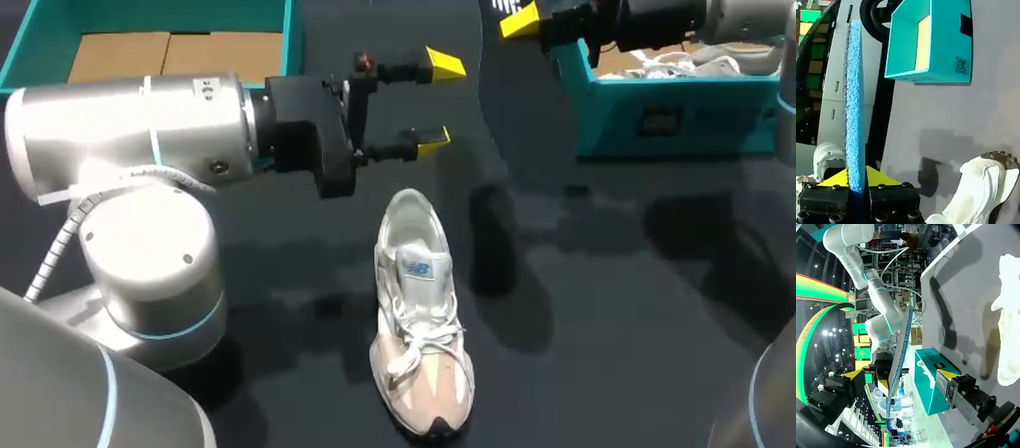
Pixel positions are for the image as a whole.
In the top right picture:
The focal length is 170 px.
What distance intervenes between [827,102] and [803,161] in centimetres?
109.2

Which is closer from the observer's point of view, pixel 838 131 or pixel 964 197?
pixel 964 197

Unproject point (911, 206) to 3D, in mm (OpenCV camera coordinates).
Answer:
(4, 48, 81)

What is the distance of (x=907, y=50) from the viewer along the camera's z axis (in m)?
0.75

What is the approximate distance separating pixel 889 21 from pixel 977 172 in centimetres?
285.2

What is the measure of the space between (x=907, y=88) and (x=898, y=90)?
0.12m

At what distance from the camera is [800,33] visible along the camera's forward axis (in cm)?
513.9

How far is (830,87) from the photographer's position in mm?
2356

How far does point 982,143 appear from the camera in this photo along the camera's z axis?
1.284ft

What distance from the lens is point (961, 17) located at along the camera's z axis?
1.373ft

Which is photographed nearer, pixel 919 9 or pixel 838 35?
pixel 919 9

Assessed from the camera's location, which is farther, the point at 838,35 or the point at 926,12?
the point at 838,35

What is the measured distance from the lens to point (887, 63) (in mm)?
719

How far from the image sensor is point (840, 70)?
7.801ft

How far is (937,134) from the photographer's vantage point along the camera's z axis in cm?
57.4

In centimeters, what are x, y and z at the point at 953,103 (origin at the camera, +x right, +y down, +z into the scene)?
(13.8, -2.3, 51.7)

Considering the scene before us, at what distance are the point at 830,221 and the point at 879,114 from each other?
2.74 metres
